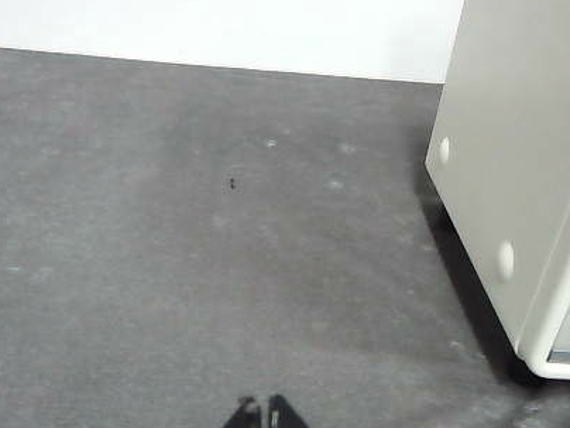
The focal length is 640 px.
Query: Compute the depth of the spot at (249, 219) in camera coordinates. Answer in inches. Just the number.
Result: 16.1
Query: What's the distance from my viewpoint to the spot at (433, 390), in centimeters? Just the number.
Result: 28.9
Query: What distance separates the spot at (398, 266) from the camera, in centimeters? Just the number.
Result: 37.8
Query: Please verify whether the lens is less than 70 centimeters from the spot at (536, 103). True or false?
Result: true
